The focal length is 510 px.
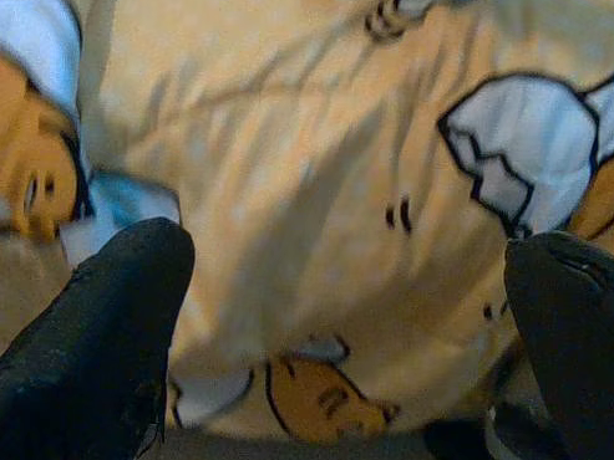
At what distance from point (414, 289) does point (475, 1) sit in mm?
209

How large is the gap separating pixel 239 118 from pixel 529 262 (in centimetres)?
25.7

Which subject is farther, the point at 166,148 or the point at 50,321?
the point at 166,148

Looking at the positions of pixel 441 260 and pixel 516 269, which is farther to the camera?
pixel 441 260

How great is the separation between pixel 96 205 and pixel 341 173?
0.153 metres

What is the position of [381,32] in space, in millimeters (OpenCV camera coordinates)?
(51, -135, 343)

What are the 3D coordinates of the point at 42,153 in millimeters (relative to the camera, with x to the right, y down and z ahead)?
(-156, -45, 298)

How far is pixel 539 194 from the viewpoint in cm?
33.3

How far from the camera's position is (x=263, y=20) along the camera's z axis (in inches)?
13.72

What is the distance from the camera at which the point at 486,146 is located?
328 millimetres

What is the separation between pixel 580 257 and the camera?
8.3cm

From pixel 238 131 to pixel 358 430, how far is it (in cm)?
34.0

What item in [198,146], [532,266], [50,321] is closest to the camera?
[50,321]

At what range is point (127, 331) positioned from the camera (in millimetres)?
72

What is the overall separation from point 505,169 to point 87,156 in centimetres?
26.9

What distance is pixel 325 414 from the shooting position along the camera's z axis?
50.7 cm

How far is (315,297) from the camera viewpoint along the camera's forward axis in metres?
0.369

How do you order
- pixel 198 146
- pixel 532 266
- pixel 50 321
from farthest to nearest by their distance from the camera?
1. pixel 198 146
2. pixel 532 266
3. pixel 50 321

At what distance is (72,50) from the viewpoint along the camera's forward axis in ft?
1.000

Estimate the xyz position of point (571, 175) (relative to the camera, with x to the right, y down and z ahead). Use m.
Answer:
(0.172, -0.035, 0.330)

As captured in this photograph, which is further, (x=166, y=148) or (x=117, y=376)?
(x=166, y=148)

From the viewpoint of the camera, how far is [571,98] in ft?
1.069

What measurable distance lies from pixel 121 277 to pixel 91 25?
316 mm
